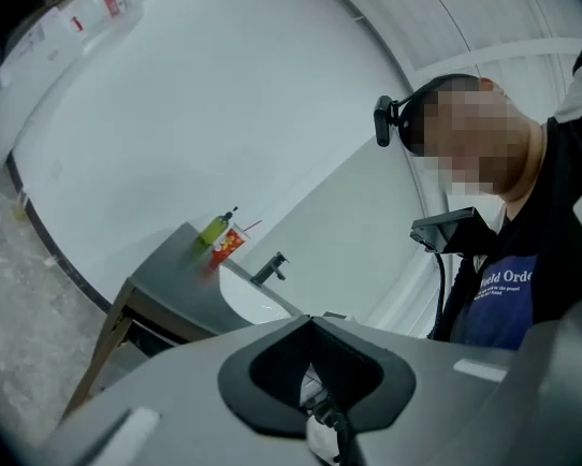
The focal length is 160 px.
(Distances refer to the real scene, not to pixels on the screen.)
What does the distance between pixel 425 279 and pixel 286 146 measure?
9.563 feet

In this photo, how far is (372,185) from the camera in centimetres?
123.5

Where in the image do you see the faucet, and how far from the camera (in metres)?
(270,267), 0.722 metres

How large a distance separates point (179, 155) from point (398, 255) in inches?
81.66

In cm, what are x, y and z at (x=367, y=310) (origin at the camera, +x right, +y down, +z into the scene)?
(84.4, 87.5, 157.2)

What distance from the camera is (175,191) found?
0.653 metres

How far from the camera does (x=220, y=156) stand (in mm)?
696

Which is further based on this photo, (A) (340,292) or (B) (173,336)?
(A) (340,292)

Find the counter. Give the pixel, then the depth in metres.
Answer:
[164, 279], 0.255 metres

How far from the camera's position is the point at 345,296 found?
137.1 centimetres

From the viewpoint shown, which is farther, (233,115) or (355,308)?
(355,308)

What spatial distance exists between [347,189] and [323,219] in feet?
0.991

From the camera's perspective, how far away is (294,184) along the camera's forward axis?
0.850 metres

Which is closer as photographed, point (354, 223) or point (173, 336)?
point (173, 336)

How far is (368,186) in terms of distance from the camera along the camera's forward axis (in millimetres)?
1224

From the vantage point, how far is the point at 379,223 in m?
1.359

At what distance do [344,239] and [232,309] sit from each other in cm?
102.5

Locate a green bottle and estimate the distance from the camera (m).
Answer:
(215, 229), 0.591 m

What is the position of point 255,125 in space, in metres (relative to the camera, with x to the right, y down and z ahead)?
(-0.186, -0.530, 0.718)

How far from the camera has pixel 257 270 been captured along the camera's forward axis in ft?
3.257
